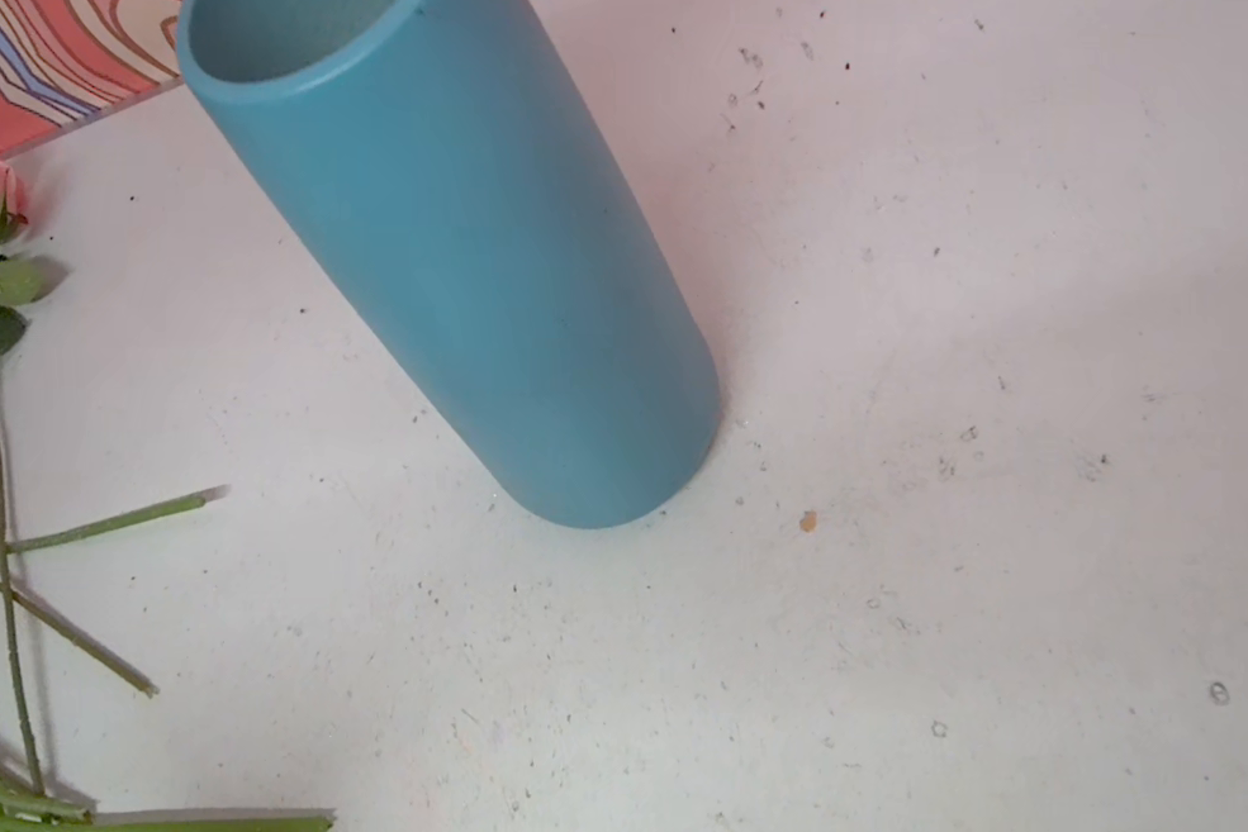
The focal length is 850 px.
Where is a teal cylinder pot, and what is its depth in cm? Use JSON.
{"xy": [373, 67], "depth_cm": 16.8}
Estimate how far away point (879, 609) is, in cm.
29.8
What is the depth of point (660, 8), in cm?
46.1
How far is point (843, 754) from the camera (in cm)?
28.4
